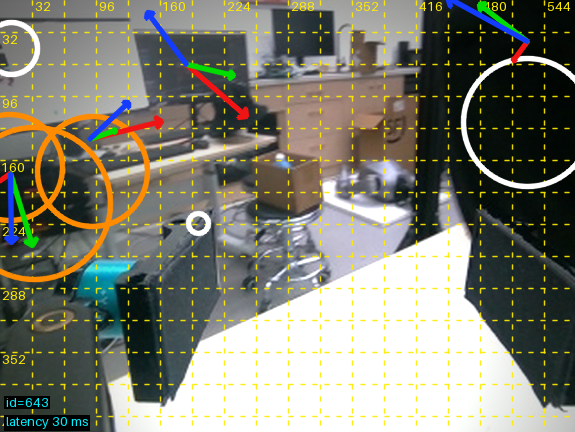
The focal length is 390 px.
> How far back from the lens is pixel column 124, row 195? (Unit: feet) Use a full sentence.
The depth of pixel column 124, row 195 is 6.0 ft.
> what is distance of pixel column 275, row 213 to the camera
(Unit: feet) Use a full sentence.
In this image, the depth of pixel column 275, row 213 is roughly 5.1 ft.
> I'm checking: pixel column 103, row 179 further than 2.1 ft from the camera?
yes
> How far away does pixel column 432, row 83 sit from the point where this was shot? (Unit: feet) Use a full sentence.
The estimated depth of pixel column 432, row 83 from the camera is 4.7 ft.
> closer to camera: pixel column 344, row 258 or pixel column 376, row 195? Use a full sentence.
Pixel column 344, row 258 and pixel column 376, row 195 differ in depth, and the closer of them is pixel column 344, row 258.
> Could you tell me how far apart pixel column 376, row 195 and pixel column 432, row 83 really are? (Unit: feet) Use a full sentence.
The 3D distance between pixel column 376, row 195 and pixel column 432, row 83 comes to 4.1 ft.
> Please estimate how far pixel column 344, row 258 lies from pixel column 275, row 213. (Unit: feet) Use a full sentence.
Pixel column 344, row 258 and pixel column 275, row 213 are 2.3 ft apart.
